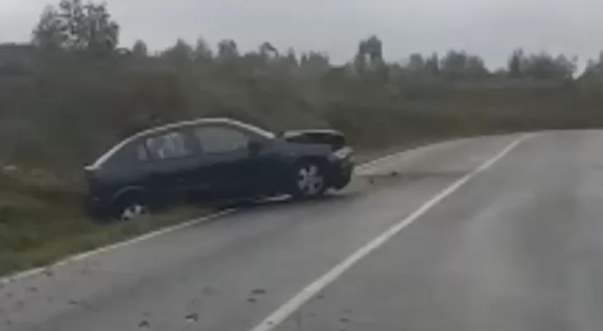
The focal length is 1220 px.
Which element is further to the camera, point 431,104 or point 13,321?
point 431,104

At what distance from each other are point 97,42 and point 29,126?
1807cm

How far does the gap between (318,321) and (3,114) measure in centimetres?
2740

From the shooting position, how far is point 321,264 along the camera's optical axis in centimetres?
1256

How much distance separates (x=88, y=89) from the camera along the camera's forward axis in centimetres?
3891

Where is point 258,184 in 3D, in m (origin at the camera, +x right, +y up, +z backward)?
(-0.69, -0.31, -19.67)

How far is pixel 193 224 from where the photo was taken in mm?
17547

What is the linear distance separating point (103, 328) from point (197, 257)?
4.32 m

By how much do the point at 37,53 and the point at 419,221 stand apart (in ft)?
95.4

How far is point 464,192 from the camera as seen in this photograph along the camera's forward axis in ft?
68.1

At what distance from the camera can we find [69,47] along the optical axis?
155 ft

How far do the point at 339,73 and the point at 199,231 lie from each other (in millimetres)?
56209

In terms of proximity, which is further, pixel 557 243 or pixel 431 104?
pixel 431 104

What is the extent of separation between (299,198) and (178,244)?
218 inches

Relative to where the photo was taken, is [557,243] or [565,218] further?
[565,218]

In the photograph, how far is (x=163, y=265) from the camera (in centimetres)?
1309

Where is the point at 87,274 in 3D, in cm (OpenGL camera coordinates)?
(-221, -113, -1258)

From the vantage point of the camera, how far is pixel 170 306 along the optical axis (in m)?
10.3

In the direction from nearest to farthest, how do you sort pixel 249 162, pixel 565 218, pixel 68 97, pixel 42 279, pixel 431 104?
pixel 42 279, pixel 565 218, pixel 249 162, pixel 68 97, pixel 431 104

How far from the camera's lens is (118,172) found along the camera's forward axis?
18859mm

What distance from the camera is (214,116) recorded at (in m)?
39.7

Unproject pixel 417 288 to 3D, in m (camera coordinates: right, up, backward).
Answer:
(1.03, -1.10, -10.89)

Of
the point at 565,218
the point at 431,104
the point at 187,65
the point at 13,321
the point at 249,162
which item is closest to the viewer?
the point at 13,321
